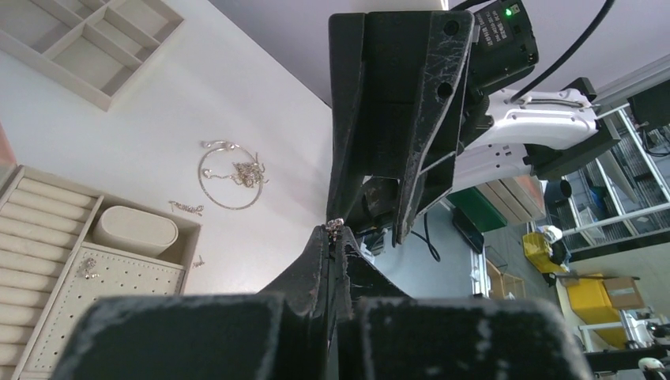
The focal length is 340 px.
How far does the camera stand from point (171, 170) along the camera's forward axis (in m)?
0.473

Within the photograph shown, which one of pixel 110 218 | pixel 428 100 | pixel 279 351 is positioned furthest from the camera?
pixel 110 218

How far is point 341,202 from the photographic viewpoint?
168mm

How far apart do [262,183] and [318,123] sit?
23.1 centimetres

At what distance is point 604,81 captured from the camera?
73.0 cm

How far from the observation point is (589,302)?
3670 mm

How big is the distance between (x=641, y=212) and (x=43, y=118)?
183.13 inches

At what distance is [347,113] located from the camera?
0.182 metres

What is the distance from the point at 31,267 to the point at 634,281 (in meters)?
4.773

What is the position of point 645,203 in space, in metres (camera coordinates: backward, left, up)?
(-3.473, -3.183, -0.129)

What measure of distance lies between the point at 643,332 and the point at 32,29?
461.7cm

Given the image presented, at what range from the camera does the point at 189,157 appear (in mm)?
499

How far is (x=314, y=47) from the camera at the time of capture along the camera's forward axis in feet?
2.465

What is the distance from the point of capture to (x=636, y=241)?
3.531m

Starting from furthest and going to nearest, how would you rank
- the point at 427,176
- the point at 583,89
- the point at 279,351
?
the point at 583,89, the point at 427,176, the point at 279,351

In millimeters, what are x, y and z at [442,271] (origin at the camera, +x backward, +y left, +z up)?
(-843, -264, -200)

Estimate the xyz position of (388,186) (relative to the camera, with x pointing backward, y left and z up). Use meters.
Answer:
(-0.570, -0.086, 0.008)

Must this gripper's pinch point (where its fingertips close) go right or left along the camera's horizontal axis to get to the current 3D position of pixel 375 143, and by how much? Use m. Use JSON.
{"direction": "right", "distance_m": 0.026}

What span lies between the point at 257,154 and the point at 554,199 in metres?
4.575

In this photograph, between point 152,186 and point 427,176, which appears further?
point 152,186

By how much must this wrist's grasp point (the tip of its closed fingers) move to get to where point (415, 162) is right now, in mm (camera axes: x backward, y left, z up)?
(-13, -39, 31)

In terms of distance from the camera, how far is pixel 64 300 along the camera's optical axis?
0.944ft

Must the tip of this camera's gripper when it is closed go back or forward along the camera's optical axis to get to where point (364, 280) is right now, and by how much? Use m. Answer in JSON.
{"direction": "back", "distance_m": 0.064}

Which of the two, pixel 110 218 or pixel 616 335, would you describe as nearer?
pixel 110 218

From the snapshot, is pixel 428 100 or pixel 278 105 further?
pixel 278 105

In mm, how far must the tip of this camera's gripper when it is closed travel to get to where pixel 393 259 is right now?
606

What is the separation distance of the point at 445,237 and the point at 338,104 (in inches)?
31.71
